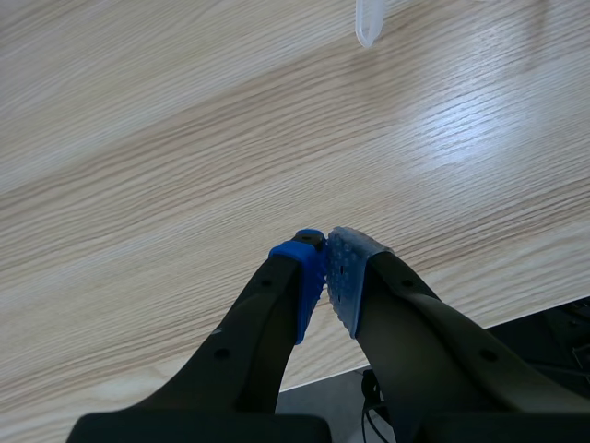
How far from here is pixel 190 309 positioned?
222 mm

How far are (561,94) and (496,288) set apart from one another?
11.4cm

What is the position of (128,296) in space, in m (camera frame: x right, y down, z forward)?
(-0.110, 0.044, 0.235)

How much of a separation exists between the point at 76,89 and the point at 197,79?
0.375 ft

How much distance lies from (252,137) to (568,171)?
7.17 inches

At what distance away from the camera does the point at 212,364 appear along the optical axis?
0.066 metres

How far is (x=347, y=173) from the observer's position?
21.8 cm

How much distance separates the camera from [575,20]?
204mm

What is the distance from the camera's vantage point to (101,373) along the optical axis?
0.227 metres

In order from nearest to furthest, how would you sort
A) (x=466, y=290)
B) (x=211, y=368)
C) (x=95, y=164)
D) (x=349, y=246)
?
(x=211, y=368) < (x=349, y=246) < (x=466, y=290) < (x=95, y=164)

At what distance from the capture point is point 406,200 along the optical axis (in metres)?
0.204

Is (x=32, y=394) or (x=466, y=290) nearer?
(x=466, y=290)

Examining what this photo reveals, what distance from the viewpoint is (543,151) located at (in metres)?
0.191

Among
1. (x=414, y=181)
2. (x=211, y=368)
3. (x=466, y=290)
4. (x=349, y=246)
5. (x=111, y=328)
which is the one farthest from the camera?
(x=111, y=328)

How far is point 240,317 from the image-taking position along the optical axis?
0.256 ft

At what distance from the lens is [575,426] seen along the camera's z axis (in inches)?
1.78

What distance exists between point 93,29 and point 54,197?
0.153 m

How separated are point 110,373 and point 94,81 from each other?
0.750 feet

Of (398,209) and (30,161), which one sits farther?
(30,161)

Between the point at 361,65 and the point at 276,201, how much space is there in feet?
0.343

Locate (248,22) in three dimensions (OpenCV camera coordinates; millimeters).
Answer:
(-37, -154, 268)

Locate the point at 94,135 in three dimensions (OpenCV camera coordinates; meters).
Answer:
(-0.158, -0.073, 0.280)

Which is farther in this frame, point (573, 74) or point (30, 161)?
point (30, 161)
